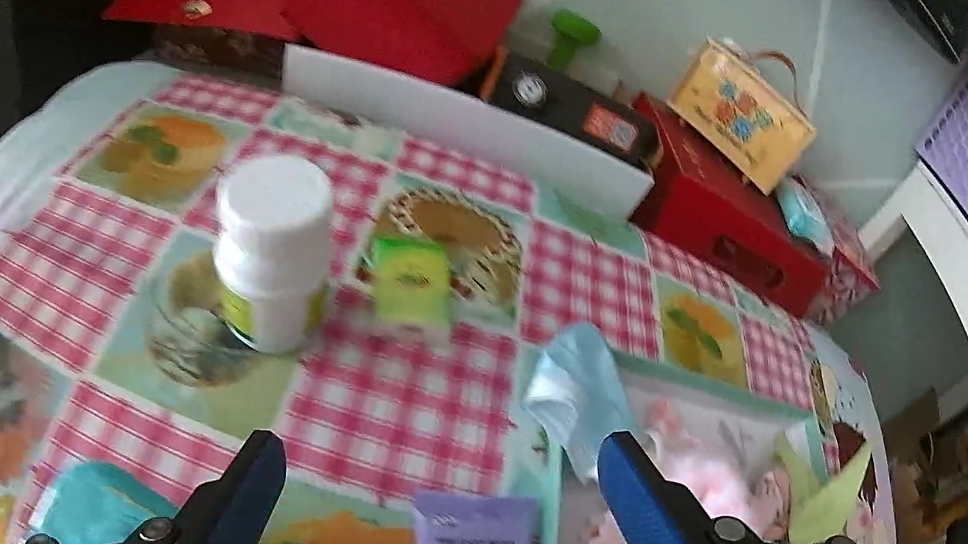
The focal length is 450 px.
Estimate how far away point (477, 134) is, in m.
0.429
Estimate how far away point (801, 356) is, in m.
0.405
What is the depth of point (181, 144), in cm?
31.0
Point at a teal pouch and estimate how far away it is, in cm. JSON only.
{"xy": [95, 516], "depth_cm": 10.3}
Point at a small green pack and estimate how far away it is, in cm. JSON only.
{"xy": [412, 277], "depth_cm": 27.6}
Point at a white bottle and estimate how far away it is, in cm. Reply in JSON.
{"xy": [275, 251], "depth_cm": 17.8}
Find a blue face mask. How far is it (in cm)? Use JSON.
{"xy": [577, 392], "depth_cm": 21.5}
